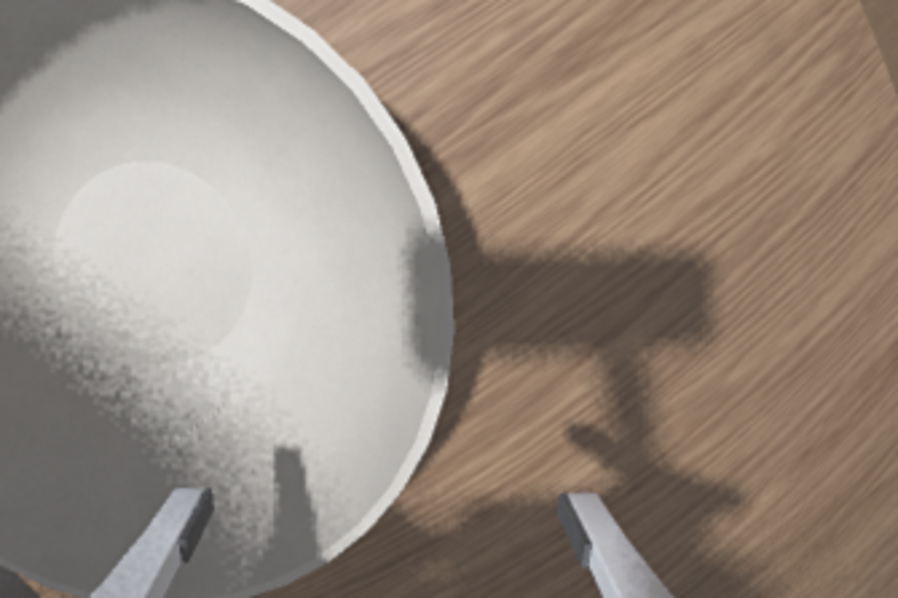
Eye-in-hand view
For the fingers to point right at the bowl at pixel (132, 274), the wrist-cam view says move up.
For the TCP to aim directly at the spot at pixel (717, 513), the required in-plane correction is 14.1 centimetres to the right and 7.8 centimetres down.
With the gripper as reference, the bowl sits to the left.
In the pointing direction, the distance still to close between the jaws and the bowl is 6.3 centimetres.
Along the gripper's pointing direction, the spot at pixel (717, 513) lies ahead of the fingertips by 10.0 centimetres.
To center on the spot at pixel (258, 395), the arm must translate left.
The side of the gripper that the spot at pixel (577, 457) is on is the right.
